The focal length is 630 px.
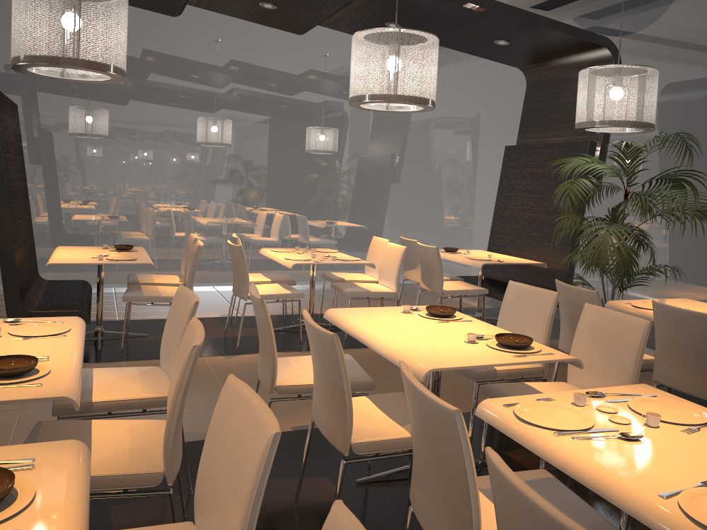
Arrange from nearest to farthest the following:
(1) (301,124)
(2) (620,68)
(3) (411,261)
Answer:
(2) (620,68), (3) (411,261), (1) (301,124)

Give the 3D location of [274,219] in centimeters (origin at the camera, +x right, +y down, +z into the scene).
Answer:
(-103, -59, 813)

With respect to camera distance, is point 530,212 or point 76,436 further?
point 530,212

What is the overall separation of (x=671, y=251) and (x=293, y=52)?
5.11 meters

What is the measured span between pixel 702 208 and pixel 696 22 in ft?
9.44

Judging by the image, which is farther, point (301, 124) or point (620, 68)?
point (301, 124)

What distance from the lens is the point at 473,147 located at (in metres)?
9.11

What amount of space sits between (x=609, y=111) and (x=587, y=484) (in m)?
4.05

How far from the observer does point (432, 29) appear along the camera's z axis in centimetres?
591

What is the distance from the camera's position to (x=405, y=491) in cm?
301

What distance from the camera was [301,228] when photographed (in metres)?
8.29

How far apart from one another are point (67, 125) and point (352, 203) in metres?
3.65

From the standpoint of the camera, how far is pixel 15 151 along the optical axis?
16.5ft

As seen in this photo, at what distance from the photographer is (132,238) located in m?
7.50

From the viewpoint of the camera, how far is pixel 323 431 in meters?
2.55

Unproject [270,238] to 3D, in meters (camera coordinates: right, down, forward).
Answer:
(-1.08, -0.34, 8.15)

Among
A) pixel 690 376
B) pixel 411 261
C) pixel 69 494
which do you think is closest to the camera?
pixel 69 494

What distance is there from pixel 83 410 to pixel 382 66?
9.13ft

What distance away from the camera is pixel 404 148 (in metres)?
8.69

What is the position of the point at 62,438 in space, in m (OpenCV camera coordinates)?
(-1.03, 0.61, 2.27)

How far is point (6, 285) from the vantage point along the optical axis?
14.4ft

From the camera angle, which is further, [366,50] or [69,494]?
[366,50]

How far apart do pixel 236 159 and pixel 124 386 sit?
17.6ft
